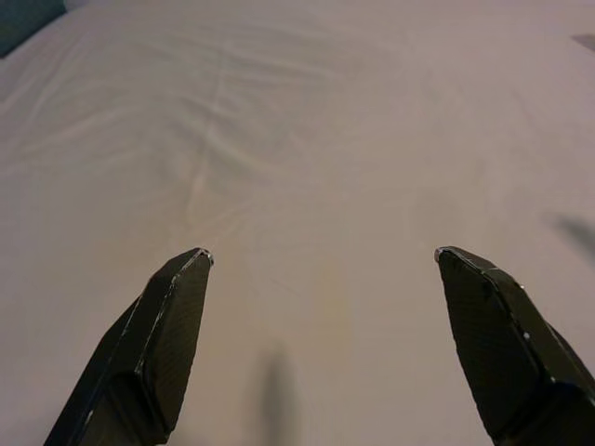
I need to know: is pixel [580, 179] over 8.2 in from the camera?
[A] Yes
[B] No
A
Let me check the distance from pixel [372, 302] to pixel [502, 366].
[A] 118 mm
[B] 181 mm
B
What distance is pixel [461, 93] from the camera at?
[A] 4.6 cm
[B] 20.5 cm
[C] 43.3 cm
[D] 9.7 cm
C
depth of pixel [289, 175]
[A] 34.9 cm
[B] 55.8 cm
A
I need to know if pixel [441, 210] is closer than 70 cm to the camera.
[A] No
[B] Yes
B
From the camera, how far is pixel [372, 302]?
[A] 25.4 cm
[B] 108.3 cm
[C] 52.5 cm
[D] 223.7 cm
A
